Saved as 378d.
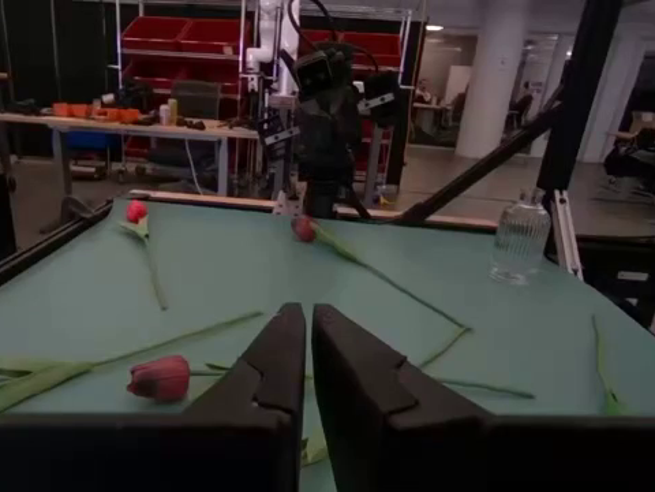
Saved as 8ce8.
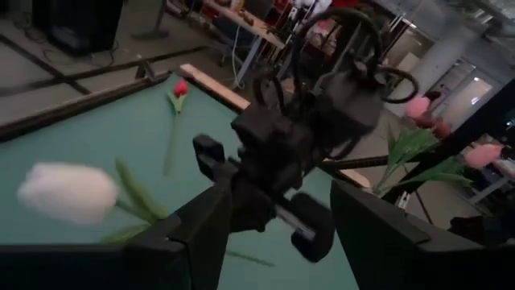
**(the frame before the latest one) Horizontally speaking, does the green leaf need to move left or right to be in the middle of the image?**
right

